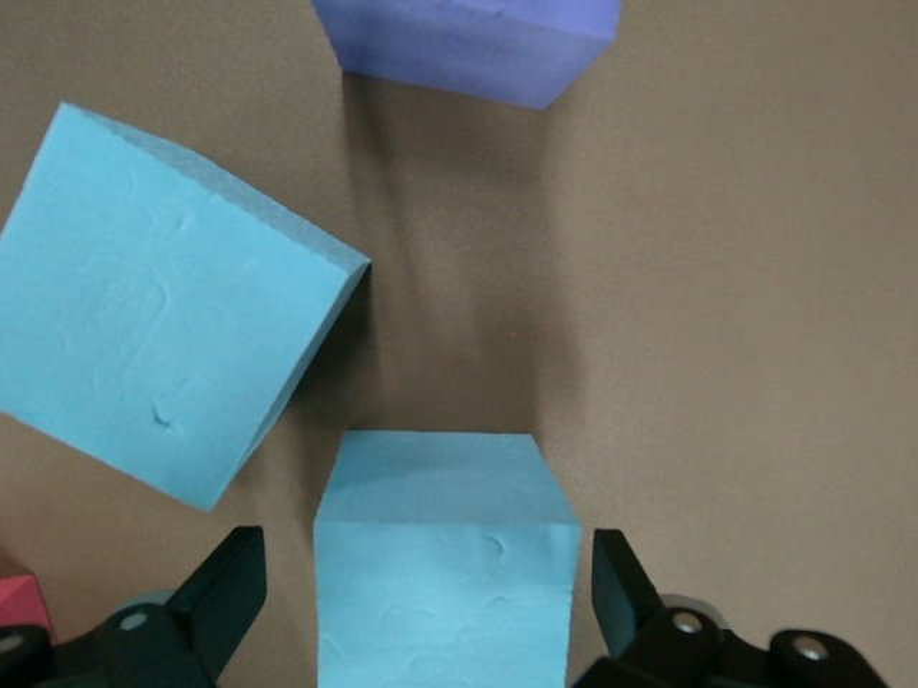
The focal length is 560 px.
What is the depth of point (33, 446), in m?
0.170
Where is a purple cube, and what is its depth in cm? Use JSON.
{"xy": [511, 50], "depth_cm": 12.1}
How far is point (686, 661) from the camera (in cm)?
9.3
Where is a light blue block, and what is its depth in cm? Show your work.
Location: (448, 531)
Opposite edges: (316, 559), (575, 559)
Size in the image = 575 - 316 = 259 px
Actual size ≈ 5.9 cm
Distance = focal length · actual size / size in the image = 560 · 5.9 / 259 = 12.8 cm
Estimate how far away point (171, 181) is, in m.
0.105
